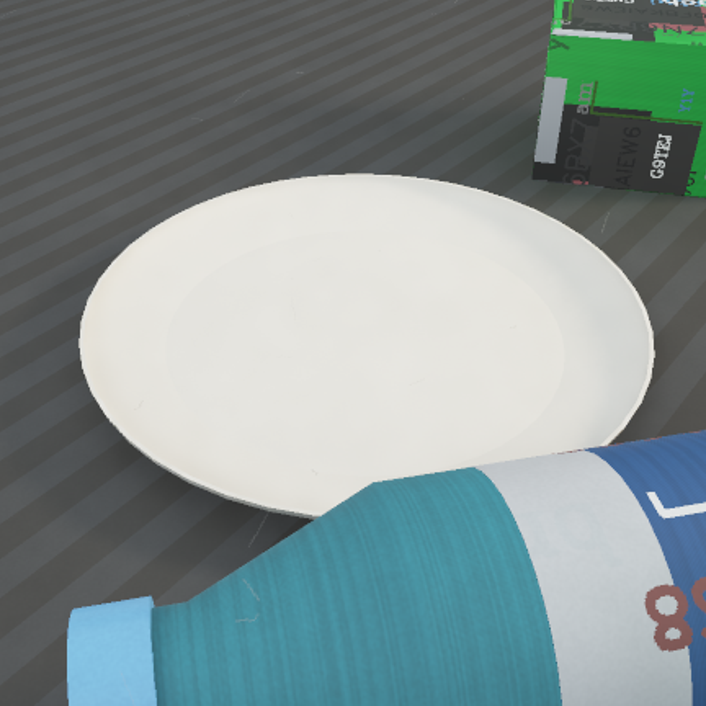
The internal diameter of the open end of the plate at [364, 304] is 16 centimetres.
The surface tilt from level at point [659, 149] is 90°.
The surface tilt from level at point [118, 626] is 10°.
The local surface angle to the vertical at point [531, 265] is 76°.
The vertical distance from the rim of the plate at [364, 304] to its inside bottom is 1 centimetre.
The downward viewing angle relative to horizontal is 39°.
